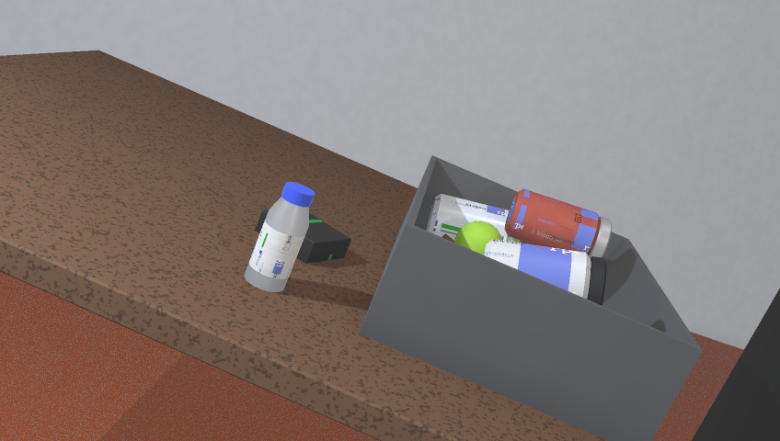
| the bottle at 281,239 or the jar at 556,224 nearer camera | bottle |
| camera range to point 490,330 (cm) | 78 |
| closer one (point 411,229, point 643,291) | point 411,229 |
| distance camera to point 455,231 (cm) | 106 |
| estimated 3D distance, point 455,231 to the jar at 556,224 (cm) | 13 |
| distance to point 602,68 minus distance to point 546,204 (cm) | 346 |
